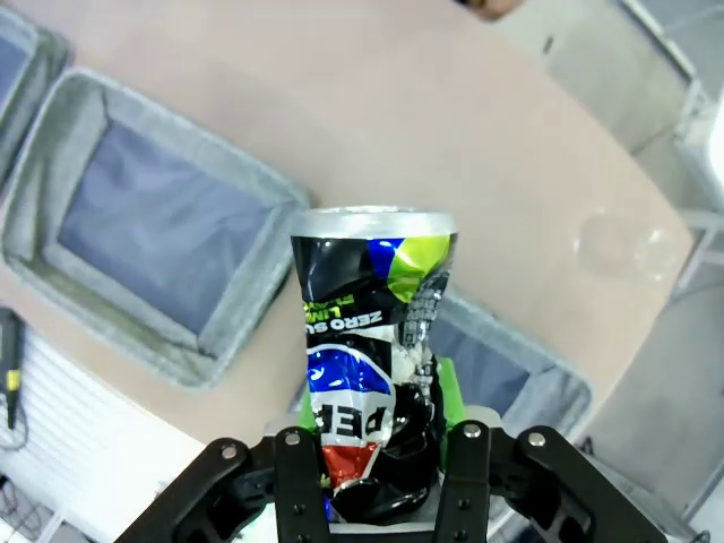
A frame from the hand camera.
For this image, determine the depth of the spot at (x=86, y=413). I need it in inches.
21.9
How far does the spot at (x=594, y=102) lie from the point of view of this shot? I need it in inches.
50.8
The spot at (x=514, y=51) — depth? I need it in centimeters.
39.4
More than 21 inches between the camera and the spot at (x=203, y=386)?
No.
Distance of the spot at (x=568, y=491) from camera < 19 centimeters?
Yes.
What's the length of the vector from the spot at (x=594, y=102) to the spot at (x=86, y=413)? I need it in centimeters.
177.6
